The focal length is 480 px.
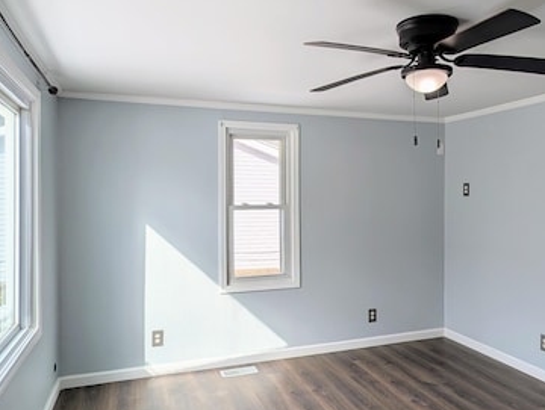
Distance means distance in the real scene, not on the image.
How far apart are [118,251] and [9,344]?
1508 millimetres

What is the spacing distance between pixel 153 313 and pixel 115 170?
4.06ft

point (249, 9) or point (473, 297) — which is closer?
point (249, 9)

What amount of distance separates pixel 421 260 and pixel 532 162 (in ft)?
5.05

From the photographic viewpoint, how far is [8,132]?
115 inches

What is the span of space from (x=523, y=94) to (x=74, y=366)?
4231 millimetres

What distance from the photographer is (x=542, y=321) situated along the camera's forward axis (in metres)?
3.76

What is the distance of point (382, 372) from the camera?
4023mm

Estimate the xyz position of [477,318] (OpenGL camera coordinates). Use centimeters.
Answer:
(203, -112, -452)

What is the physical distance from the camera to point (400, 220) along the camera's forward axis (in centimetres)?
483

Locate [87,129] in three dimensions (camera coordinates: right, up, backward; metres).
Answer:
(-1.46, 0.60, -4.05)

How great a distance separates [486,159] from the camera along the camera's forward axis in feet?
14.4

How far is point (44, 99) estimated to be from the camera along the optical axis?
11.6 feet

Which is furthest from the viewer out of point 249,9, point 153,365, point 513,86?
point 153,365

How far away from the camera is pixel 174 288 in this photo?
4.21m

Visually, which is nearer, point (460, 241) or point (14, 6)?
point (14, 6)

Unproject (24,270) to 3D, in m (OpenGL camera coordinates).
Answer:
(-1.47, -0.40, -3.07)

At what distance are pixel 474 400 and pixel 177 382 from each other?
235cm

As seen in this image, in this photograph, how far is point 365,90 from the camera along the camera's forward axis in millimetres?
3661

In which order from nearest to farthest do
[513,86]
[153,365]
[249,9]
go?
[249,9], [513,86], [153,365]

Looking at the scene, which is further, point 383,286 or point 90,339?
point 383,286

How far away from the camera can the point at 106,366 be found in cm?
409

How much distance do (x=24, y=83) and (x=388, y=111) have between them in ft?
10.0
